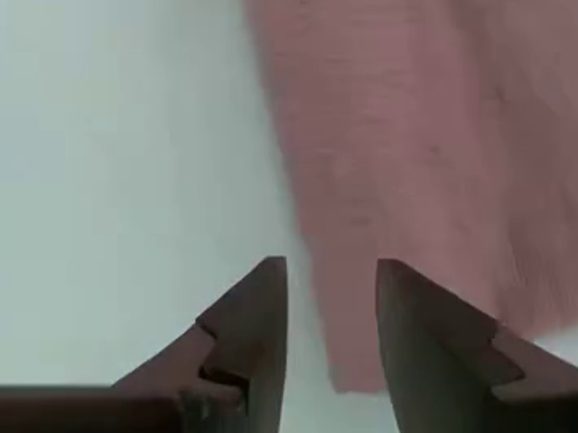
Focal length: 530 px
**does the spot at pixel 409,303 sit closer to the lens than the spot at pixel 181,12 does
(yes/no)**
Yes

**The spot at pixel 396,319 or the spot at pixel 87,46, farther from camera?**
The spot at pixel 87,46

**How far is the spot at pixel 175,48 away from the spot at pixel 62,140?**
3.3 in

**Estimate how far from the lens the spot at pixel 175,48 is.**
11.7 in

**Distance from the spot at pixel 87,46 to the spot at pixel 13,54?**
1.9 in

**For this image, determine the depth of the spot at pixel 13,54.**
12.2 in

